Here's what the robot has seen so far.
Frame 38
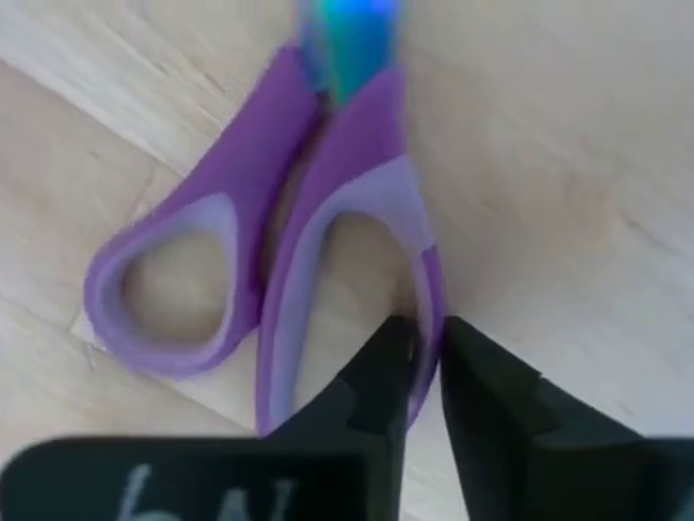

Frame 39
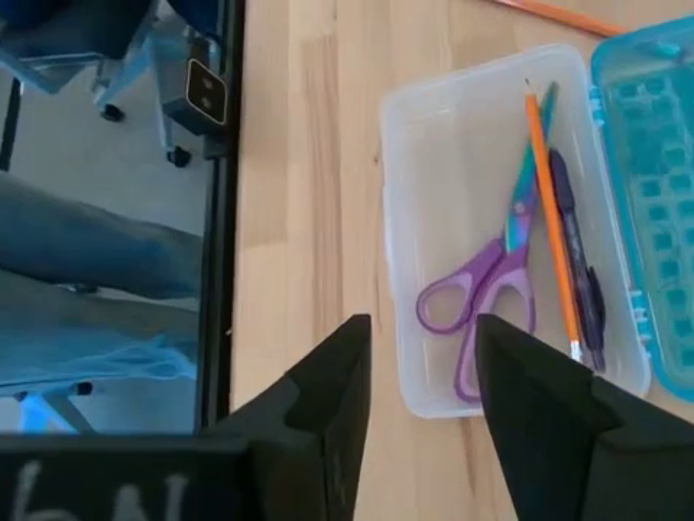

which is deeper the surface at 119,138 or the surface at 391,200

The surface at 119,138.

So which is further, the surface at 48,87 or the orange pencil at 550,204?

The surface at 48,87.

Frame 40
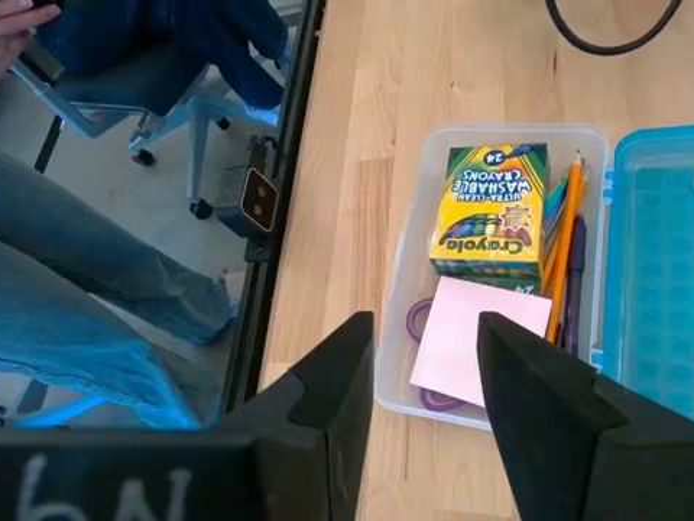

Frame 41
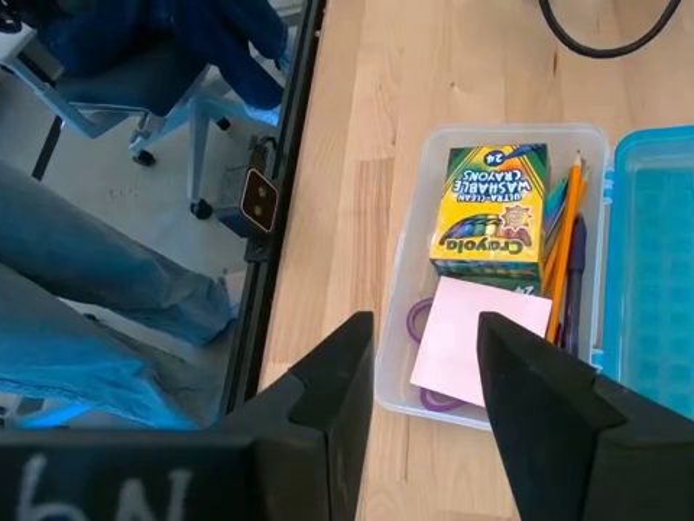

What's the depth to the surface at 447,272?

32.4cm.

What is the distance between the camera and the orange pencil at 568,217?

31.2cm.

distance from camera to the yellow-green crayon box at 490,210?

31.2cm.

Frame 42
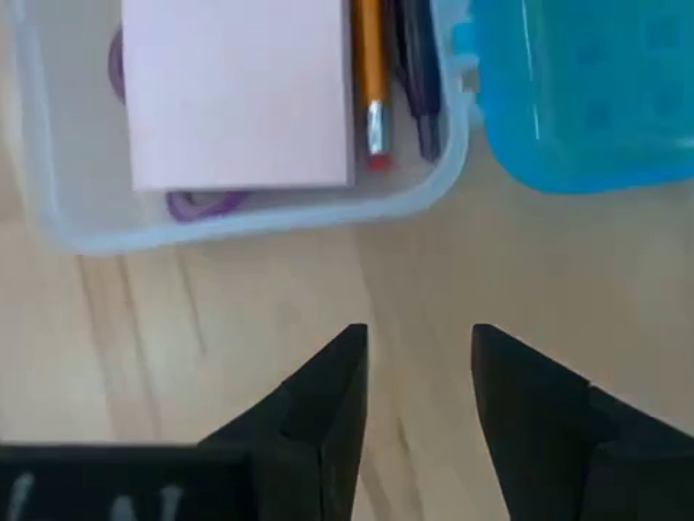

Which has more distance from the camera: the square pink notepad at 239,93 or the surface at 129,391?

The surface at 129,391.

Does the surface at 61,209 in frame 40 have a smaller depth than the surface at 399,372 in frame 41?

No.

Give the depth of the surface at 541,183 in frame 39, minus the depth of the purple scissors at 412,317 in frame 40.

-5.5cm.

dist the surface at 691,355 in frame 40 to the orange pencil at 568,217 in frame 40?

11.2cm.

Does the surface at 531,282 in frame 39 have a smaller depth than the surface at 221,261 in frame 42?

No.

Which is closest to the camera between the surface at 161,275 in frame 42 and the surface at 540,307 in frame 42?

The surface at 540,307 in frame 42.

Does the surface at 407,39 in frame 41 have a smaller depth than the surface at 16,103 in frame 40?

Yes.

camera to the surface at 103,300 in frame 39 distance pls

90.6cm.

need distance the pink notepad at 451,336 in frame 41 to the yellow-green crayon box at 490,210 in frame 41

8.9cm.

